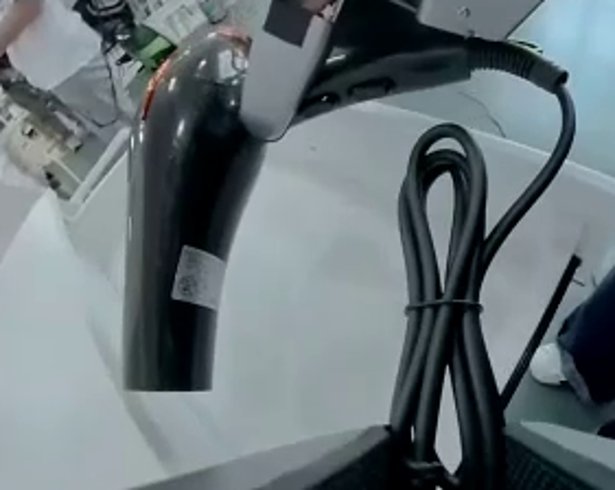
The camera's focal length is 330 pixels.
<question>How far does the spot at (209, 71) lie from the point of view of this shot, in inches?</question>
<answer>7.5 inches</answer>
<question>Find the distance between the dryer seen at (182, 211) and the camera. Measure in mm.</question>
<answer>184 millimetres</answer>
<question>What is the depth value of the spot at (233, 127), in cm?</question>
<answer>18.5 centimetres</answer>
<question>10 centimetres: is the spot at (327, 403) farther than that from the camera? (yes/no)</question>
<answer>yes</answer>
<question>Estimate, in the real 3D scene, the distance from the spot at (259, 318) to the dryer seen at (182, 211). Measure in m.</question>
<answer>0.173 metres</answer>
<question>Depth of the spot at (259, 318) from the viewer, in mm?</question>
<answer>333 millimetres</answer>
